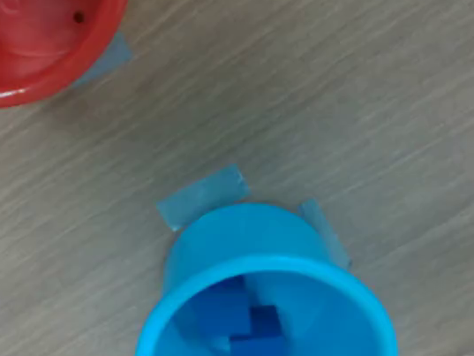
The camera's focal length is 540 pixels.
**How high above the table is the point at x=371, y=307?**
approx. 3.0 inches

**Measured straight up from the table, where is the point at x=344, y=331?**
approx. 1.6 inches

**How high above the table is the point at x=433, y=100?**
approx. 0.0 inches

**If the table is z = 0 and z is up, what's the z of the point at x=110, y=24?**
approx. 2.8 inches

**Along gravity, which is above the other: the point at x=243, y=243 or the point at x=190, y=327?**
the point at x=243, y=243

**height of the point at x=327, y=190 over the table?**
approx. 0.0 inches

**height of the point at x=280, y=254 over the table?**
approx. 2.7 inches

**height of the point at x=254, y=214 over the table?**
approx. 0.7 inches

